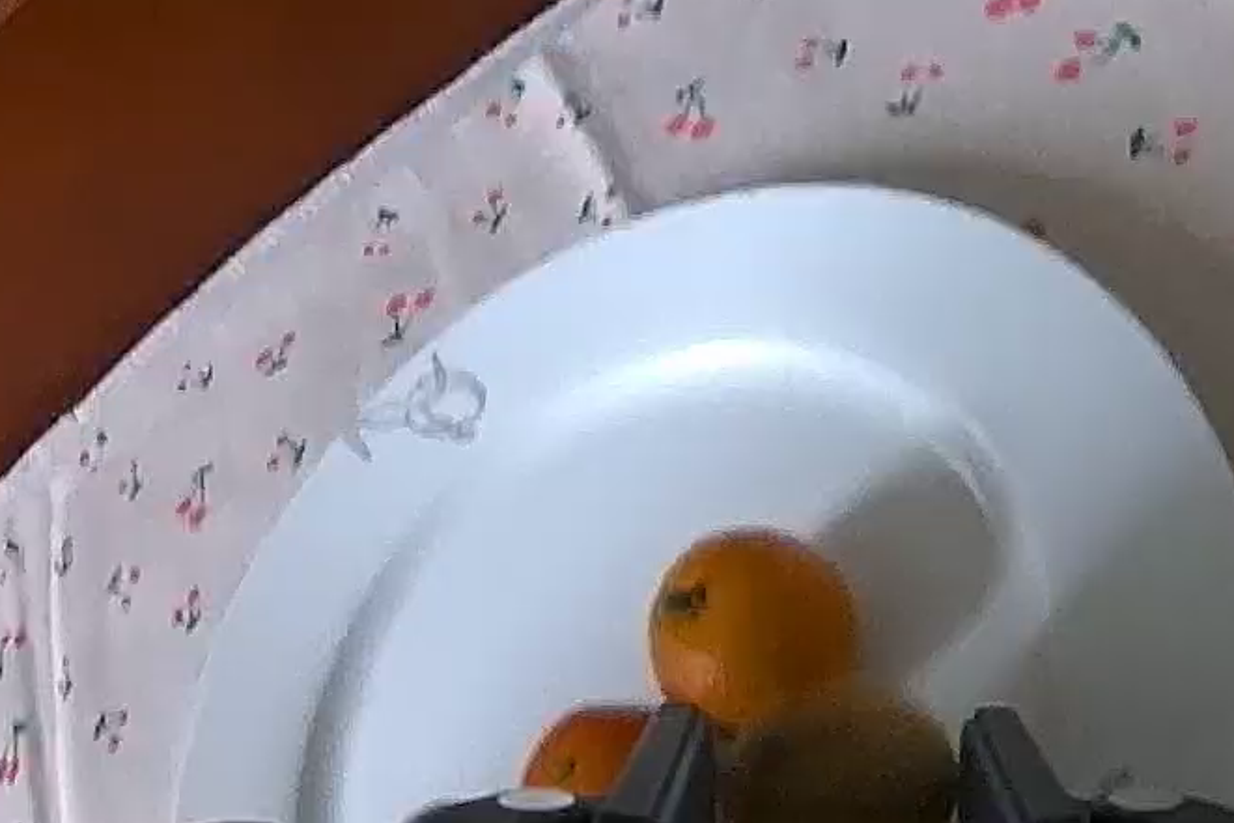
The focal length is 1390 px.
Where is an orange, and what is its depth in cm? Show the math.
Position in the image: (753, 626)
Edge pixels: (646, 633), (861, 633)
Span in the image = 861 - 646 = 215 px
Physical span: about 3.1 cm
Depth = focal length * physical span / span in the image = 1390 * 3.1 / 215 = 20.0 cm
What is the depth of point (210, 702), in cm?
25.8
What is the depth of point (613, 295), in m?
0.27
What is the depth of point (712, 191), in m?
0.29
